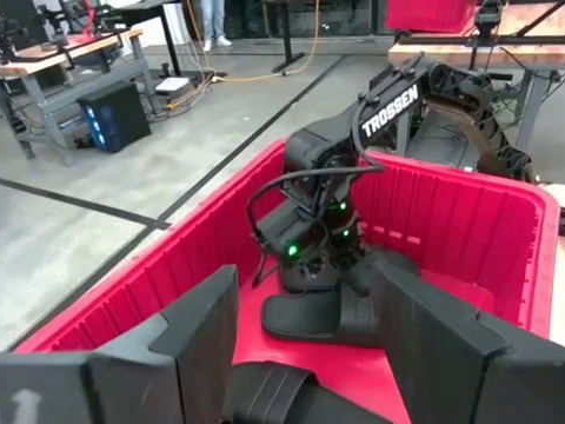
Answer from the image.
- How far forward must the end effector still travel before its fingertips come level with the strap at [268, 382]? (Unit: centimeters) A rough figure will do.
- Around 29 centimeters forward.
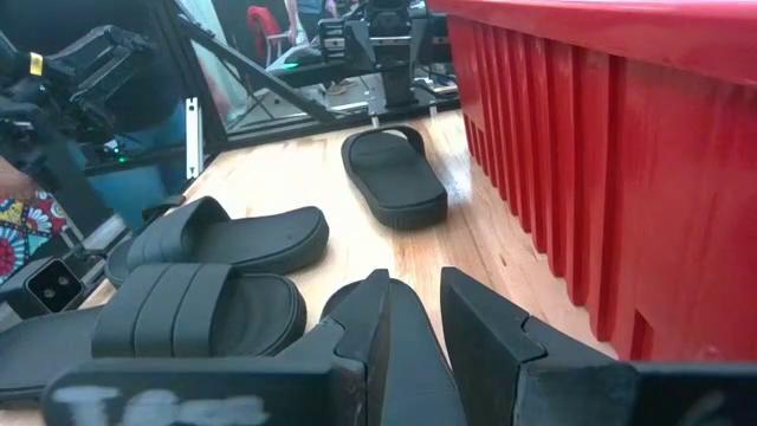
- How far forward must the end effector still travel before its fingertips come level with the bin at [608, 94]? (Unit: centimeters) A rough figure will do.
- Around 6 centimeters forward.
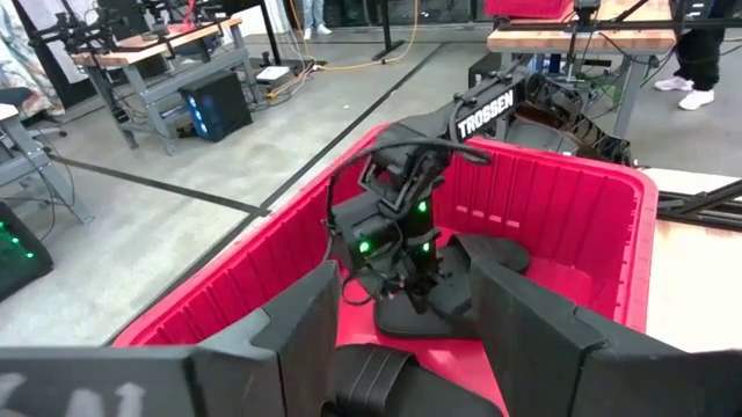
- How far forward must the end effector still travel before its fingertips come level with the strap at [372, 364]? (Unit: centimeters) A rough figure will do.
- Around 29 centimeters forward.
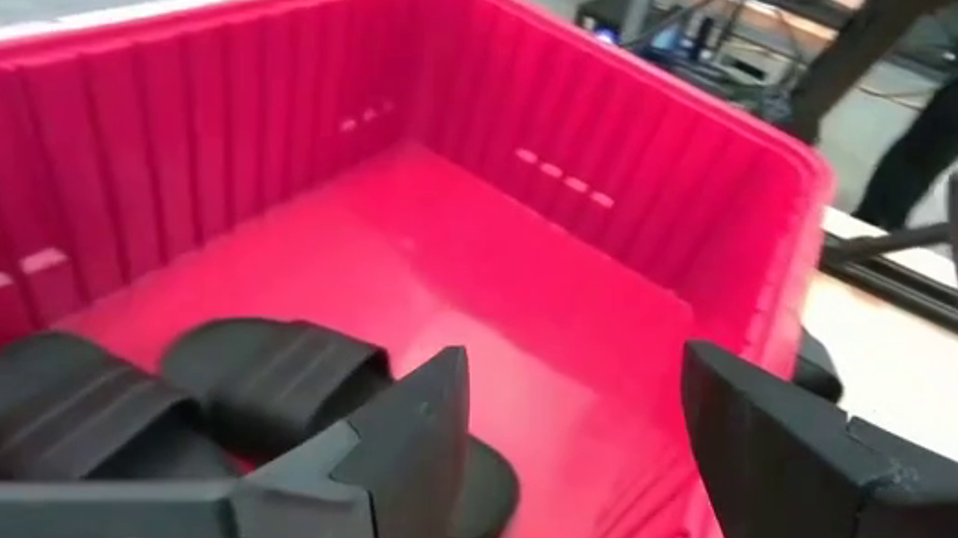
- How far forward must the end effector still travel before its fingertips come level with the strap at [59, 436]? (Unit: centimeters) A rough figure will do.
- Around 17 centimeters forward.
